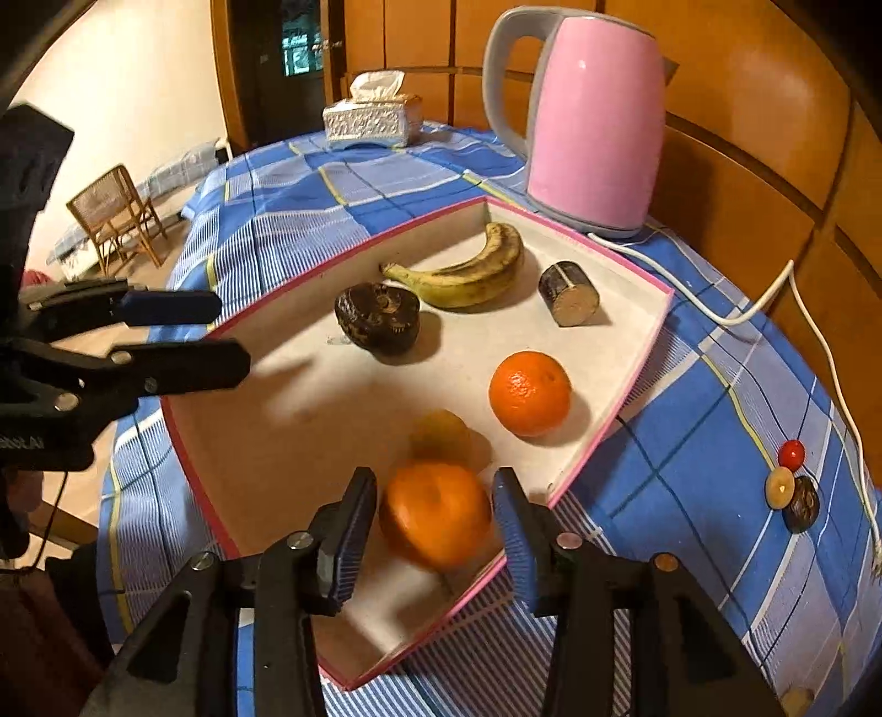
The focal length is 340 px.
Measuring horizontal pixel position from the image's left edge, is the dark brown fruit at pixel column 378, row 317 farther from that edge than the pink kettle?
Answer: No
If the pink kettle and the small yellow-green fruit at pixel column 441, row 433 were packed into a tray keeping their left-to-right order from the photo, which end would the small yellow-green fruit at pixel column 441, row 433 go in, right or left?
Answer: Left
